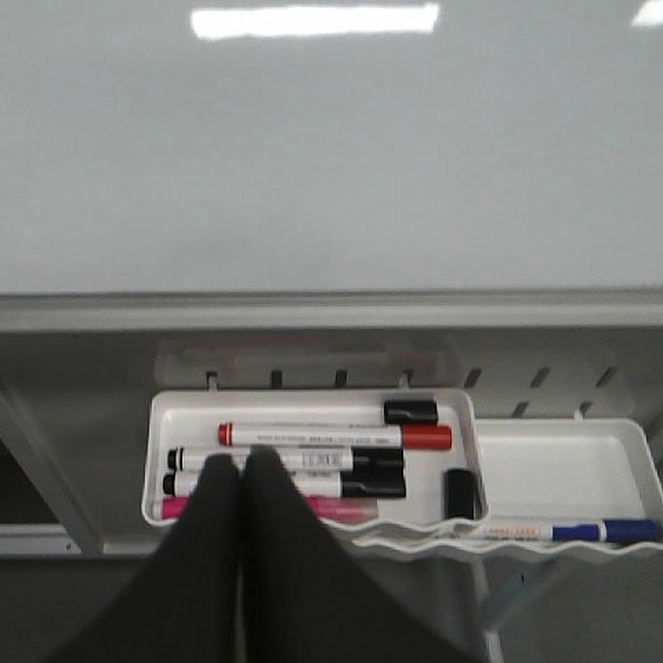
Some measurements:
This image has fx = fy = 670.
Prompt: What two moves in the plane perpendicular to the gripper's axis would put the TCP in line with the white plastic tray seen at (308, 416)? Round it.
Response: right by 4 centimetres; down by 14 centimetres

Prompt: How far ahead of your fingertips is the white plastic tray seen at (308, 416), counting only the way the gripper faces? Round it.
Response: roughly 28 centimetres

